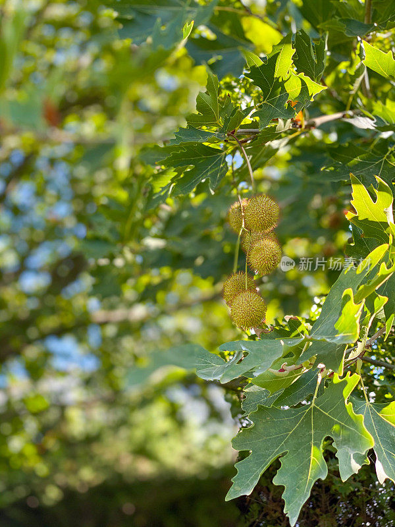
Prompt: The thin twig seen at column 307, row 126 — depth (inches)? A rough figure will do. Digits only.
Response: 26

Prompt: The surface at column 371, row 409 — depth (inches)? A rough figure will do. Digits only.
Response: 20

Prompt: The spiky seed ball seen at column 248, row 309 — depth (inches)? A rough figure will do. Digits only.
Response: 22

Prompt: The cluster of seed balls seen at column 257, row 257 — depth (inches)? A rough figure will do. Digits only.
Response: 22

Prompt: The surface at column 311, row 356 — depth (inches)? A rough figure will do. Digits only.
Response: 19

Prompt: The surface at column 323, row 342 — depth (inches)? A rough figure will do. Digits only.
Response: 19

